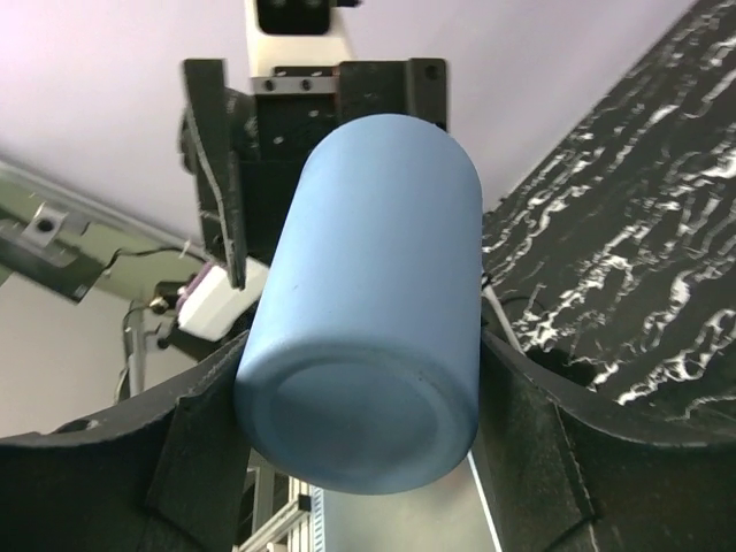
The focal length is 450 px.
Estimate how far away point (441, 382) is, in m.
0.099
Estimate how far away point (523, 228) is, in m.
0.657
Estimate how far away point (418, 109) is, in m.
0.236
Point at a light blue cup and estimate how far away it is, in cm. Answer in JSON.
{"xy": [357, 384], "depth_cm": 10.1}
